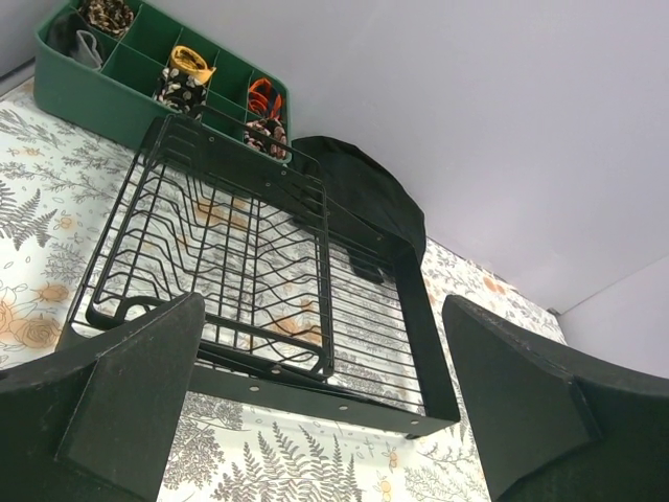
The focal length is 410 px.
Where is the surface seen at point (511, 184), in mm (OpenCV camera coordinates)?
(364, -138, 801)

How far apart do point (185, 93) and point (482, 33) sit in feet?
1.476

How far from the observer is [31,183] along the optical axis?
0.401 metres

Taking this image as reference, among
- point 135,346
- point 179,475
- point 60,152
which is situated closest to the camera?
point 135,346

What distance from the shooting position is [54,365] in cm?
8.3

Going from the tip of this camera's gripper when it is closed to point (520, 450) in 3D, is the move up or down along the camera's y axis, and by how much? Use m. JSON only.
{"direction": "down", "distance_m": 0.026}

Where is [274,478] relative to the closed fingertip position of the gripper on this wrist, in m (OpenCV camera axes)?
(-0.045, 0.183, 0.217)

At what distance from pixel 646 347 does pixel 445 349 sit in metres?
0.523

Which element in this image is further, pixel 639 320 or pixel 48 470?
pixel 639 320

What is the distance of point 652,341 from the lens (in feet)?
2.749

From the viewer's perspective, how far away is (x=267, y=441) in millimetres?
383

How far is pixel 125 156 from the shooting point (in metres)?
0.495

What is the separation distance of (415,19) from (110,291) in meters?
0.563

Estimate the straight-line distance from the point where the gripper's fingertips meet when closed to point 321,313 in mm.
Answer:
269

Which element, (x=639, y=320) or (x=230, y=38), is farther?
(x=639, y=320)

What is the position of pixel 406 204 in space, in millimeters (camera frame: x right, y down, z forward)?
(152, -96, 781)

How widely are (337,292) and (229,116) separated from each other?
0.963 ft

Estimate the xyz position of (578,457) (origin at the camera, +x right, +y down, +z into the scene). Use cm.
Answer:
(4.4, 3.5, 7.0)

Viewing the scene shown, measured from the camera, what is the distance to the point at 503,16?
60.3 centimetres

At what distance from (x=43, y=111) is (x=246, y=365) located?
384 millimetres

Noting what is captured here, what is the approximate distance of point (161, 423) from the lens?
0.377 feet

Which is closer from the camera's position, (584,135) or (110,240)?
(110,240)

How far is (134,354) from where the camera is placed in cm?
9.9

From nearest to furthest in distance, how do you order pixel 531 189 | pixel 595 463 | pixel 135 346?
pixel 595 463
pixel 135 346
pixel 531 189

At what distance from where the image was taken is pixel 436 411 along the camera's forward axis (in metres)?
0.483

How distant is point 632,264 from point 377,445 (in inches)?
31.96

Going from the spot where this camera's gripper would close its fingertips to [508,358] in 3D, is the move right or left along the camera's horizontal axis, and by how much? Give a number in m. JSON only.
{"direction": "right", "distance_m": 0.045}
